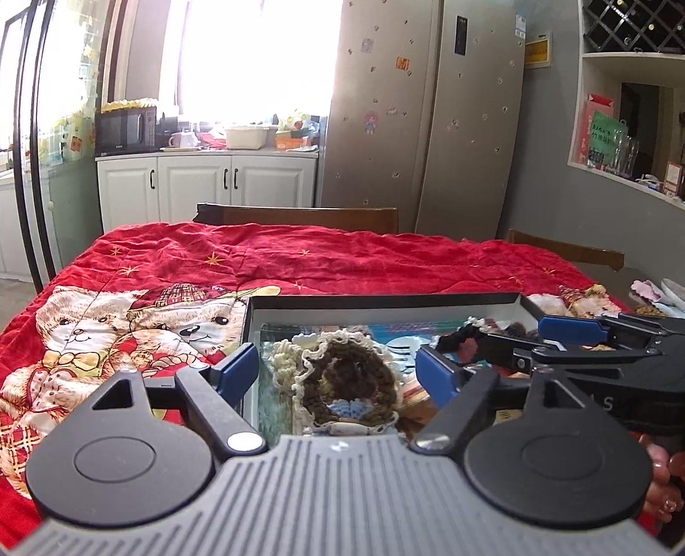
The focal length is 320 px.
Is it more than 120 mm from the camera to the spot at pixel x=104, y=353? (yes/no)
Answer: Yes
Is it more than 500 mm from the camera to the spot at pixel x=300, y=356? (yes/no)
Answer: No
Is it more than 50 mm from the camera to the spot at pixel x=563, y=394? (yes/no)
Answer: Yes
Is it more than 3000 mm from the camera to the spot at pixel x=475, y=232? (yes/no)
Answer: No
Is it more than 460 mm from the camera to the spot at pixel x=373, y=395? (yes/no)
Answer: No
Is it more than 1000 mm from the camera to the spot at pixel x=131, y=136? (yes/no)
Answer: Yes
